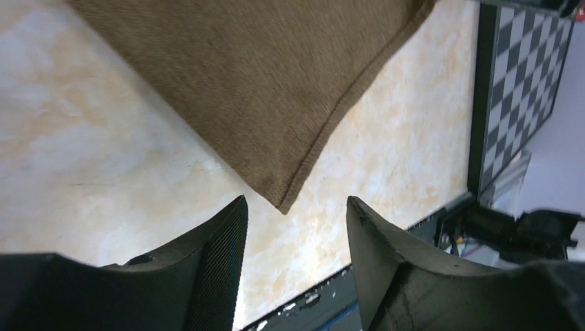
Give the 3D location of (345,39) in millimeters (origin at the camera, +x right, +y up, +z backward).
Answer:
(36, 95, -225)

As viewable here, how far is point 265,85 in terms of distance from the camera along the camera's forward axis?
190mm

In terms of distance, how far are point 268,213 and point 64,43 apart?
0.16m

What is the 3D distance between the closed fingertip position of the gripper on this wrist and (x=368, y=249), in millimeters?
54

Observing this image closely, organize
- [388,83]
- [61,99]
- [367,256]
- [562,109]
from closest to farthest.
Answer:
[367,256], [61,99], [388,83], [562,109]

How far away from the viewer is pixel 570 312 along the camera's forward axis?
0.103 ft

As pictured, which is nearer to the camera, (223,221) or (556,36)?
(223,221)

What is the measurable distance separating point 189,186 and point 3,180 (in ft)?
0.28

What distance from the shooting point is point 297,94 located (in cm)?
21.0

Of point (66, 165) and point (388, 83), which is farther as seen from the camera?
point (388, 83)

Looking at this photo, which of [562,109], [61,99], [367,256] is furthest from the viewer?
[562,109]

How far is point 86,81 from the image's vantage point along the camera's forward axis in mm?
139

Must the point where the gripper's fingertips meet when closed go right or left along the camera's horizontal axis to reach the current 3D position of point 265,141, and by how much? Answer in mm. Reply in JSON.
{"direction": "left", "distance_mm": 21}

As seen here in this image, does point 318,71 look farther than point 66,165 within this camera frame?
Yes

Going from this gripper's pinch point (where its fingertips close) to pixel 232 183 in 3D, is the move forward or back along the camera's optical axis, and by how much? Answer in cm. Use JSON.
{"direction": "forward", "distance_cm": 5.8}

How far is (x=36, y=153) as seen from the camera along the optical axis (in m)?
0.14

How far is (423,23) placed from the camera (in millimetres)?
287

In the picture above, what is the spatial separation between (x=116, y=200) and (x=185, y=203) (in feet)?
0.13

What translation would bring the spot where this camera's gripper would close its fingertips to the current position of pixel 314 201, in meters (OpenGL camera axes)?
(0.016, -0.012, -0.118)

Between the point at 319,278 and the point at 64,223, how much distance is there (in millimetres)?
229

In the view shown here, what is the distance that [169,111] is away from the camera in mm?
167

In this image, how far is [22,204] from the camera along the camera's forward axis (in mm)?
138

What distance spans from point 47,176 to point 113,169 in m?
0.03

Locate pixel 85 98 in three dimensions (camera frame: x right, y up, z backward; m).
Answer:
(-0.101, 0.032, -0.141)

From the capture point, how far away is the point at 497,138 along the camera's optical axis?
1.494 ft

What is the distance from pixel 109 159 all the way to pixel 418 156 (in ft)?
1.05

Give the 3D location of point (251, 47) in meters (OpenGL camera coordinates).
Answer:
(-0.027, 0.070, -0.177)
